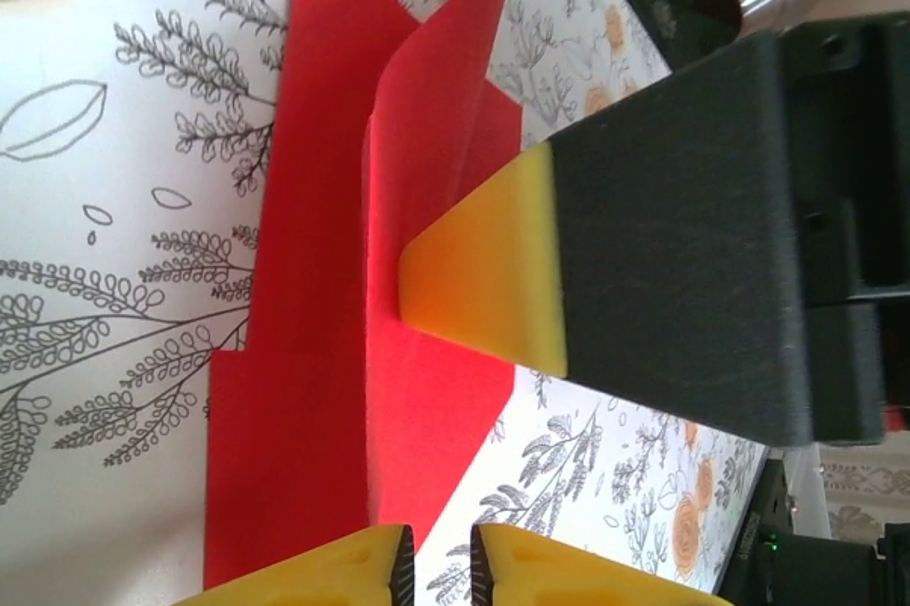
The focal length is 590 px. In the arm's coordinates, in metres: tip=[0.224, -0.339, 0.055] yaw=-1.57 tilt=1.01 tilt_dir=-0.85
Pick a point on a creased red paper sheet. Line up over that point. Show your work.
Creased red paper sheet: pixel (330, 386)
Spot straight below the gripper: (294, 522)
Offset right in the image ≈ 0.009 m
Offset up in the image ≈ 0.028 m
Image right, in the arm's axes = (cos(yaw), sin(yaw)) = (cos(-1.57), sin(-1.57)) = (0.001, -1.000)
Image up, in the arm's axes = (-sin(yaw), cos(yaw)) = (1.000, 0.001)
Move = offset right × image right + offset up × image up = 0.009 × (0.001, -1.000) + 0.028 × (1.000, 0.001) = (0.028, -0.009) m
Target = tip + move = (0.224, -0.339) + (0.028, -0.009) = (0.252, -0.348) m
Distance to move = √(0.028² + (-0.009)²) = 0.029 m
Already lined up (within 0.02 m)? 0.029 ≥ 0.02, so no
